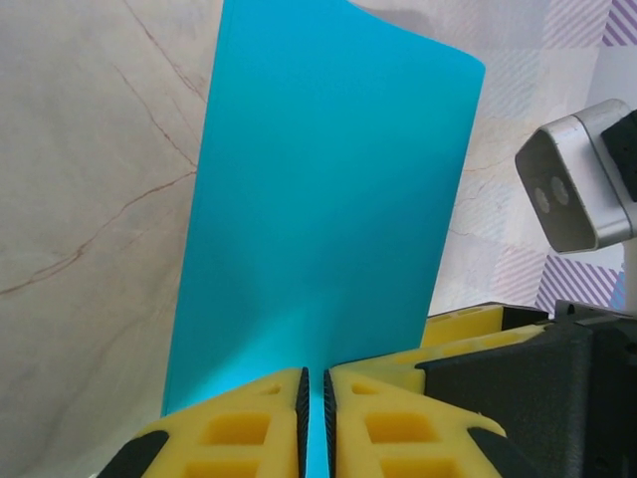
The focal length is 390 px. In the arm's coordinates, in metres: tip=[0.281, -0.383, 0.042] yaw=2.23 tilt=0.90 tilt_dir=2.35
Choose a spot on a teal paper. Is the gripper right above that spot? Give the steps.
Teal paper: at (339, 119)
Spot straight below the gripper: (262, 358)
Offset right in the picture ≈ 0.028 m
Offset up in the picture ≈ 0.059 m
Picture right, in the arm's axes = (cos(yaw), sin(yaw)) = (cos(2.23), sin(2.23)) = (-0.612, 0.790)
Picture up, in the arm's axes = (-sin(yaw), cos(yaw)) = (-0.790, -0.612)
Move = offset right · picture right + offset up · picture up = 0.028 · (-0.612, 0.790) + 0.059 · (-0.790, -0.612) = (-0.064, -0.014) m
Goal = tip + move = (0.281, -0.383) + (-0.064, -0.014) = (0.217, -0.397) m
Length of the move = √((-0.064)² + (-0.014)²) = 0.066 m
Lined up (within 0.02 m)? 0.066 ≥ 0.02, so no
